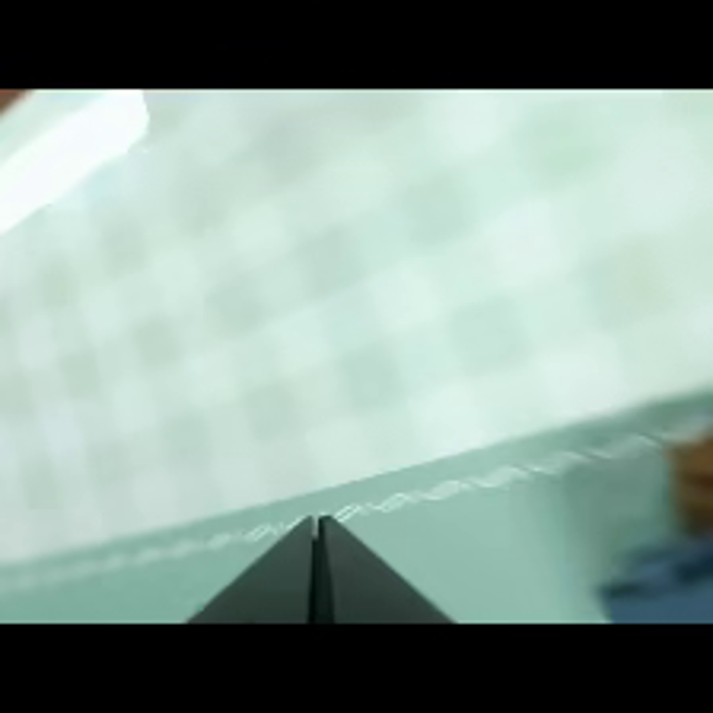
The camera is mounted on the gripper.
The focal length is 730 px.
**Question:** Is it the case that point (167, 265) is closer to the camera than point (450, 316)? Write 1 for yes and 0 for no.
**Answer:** 0

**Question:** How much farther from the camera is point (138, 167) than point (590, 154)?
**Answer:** 14.5 cm

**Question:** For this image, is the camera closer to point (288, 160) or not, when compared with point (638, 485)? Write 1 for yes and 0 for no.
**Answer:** 0

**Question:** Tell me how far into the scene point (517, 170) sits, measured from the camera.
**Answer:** 41.3 cm

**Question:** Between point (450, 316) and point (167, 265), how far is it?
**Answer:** 21.7 cm

